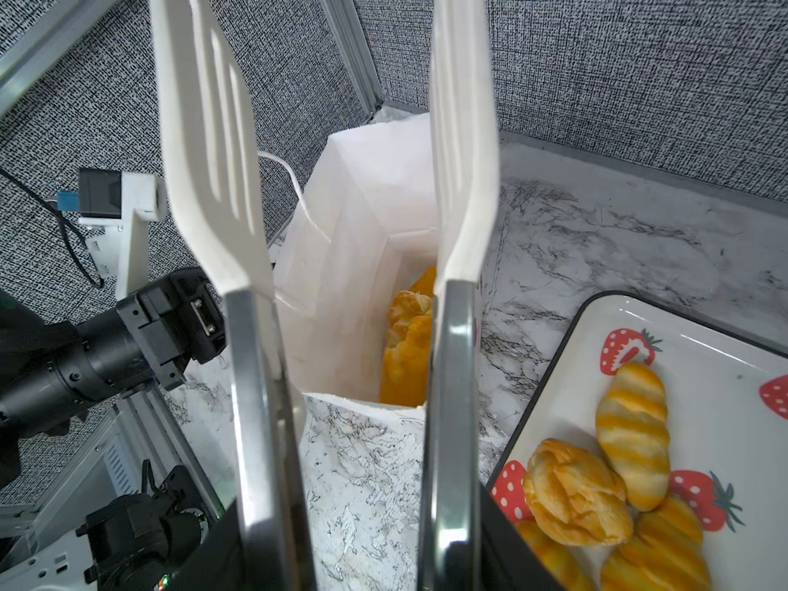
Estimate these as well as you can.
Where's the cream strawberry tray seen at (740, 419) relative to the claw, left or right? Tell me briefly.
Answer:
I'm going with right.
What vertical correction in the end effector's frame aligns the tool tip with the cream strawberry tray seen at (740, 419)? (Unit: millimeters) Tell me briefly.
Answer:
Go 170 mm down.
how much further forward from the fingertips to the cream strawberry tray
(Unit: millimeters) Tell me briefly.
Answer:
168 mm.
